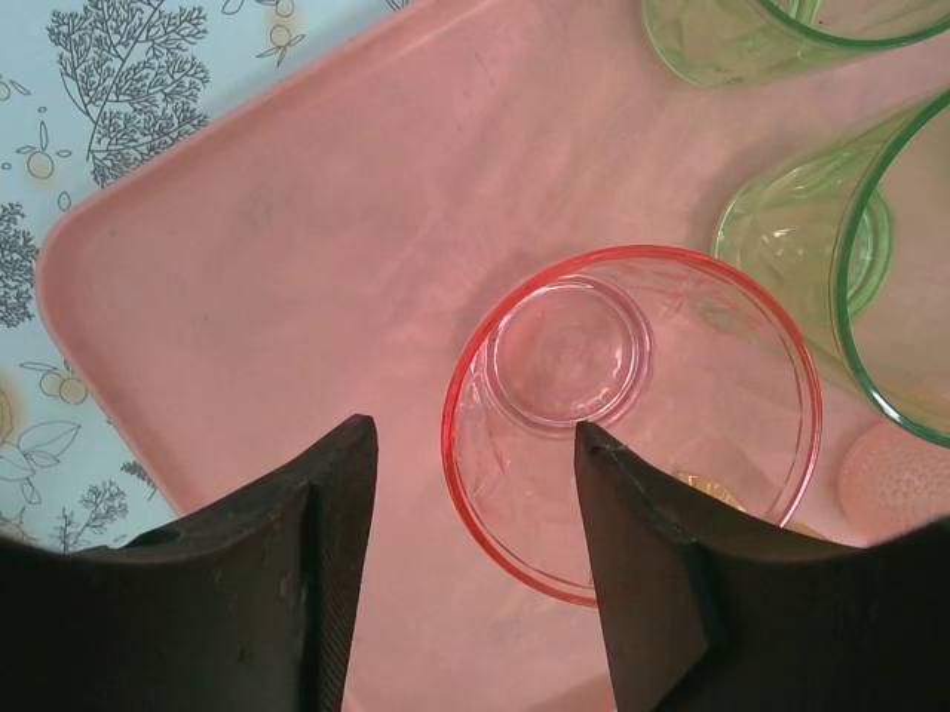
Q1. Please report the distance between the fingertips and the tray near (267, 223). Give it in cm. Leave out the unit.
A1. 11.1

